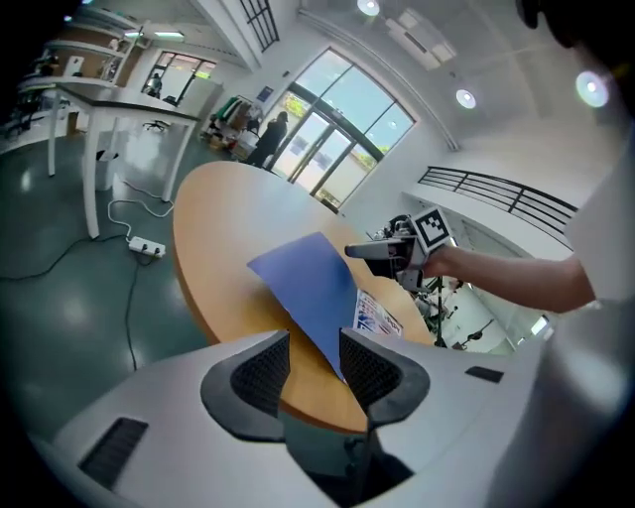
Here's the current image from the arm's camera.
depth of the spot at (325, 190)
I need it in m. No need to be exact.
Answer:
Depth: 4.22 metres.
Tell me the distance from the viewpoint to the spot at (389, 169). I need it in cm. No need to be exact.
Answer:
The depth is 361 centimetres.
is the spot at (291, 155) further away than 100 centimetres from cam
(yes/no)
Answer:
yes
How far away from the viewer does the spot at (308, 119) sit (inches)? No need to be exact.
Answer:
Approximately 124 inches.
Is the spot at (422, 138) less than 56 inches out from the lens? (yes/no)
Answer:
no
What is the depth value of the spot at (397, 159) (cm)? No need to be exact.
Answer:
Approximately 345 centimetres.
